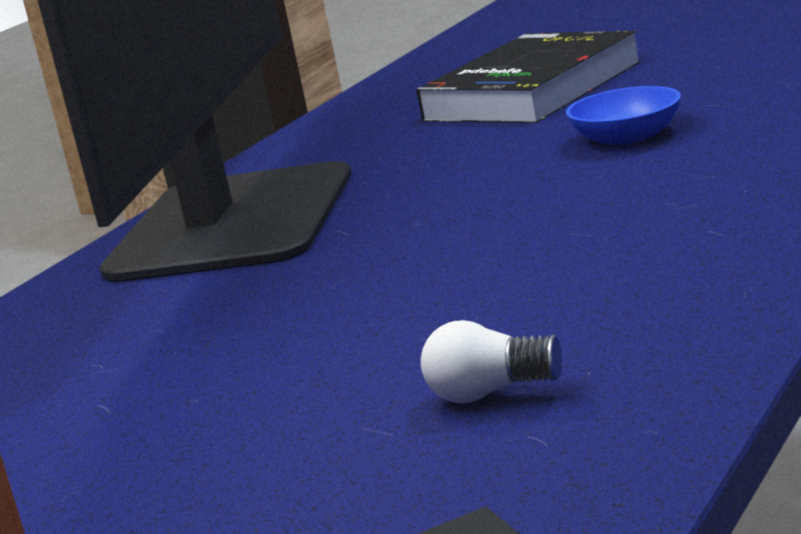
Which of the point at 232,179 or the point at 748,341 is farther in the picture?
the point at 232,179

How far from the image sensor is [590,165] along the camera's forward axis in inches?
50.27

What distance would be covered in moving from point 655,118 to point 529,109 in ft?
0.55

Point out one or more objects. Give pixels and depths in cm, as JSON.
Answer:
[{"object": "monitor", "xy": [163, 103], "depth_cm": 116.9}, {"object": "bowl", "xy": [622, 108], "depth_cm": 136.0}]

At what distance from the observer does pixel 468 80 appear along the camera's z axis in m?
1.48

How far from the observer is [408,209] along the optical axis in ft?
4.13

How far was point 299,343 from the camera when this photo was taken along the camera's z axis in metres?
1.04

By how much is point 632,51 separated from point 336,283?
1.765 ft

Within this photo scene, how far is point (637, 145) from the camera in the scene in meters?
1.30

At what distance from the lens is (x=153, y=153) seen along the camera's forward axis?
113.7cm

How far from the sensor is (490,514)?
727mm

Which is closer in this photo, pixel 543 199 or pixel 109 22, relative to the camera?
pixel 109 22

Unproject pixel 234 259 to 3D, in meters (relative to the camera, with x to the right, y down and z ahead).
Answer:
(-0.124, -0.006, 1.202)

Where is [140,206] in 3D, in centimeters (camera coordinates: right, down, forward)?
(-56.2, -13.1, 346.1)

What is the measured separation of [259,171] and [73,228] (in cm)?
259.2

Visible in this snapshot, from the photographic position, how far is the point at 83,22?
3.403 ft

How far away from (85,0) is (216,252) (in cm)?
24.5

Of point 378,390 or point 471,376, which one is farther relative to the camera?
point 378,390
